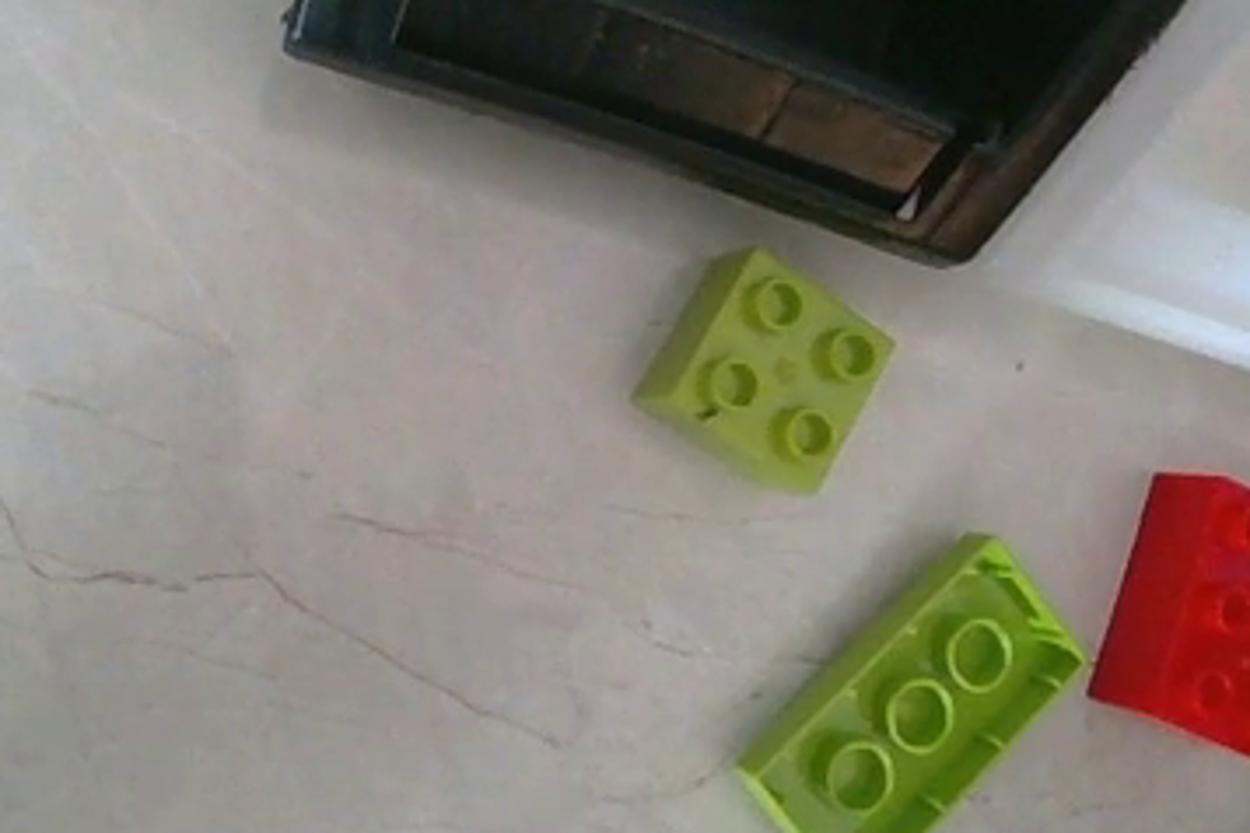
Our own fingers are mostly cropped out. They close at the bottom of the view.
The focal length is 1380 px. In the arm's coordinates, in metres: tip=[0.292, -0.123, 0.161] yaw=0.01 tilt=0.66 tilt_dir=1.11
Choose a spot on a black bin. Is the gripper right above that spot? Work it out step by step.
Black bin: at (526, 22)
Spot straight below the gripper: (292, 618)
Error right in the picture ≈ 0.026 m
Error up in the picture ≈ 0.089 m
Picture right, in the arm's axes = (cos(yaw), sin(yaw)) = (cos(0.01), sin(0.01)) = (1.000, 0.010)
Picture up, in the arm's axes = (-sin(yaw), cos(yaw)) = (-0.010, 1.000)
Move = error right × picture right + error up × picture up = 0.026 × (1.000, 0.010) + 0.089 × (-0.010, 1.000) = (0.025, 0.089) m
New position = tip + move = (0.292, -0.123) + (0.025, 0.089) = (0.317, -0.034) m
Distance to move = √(0.025² + 0.089²) = 0.092 m
Lined up (within 0.02 m)? 0.092 ≥ 0.02, so no
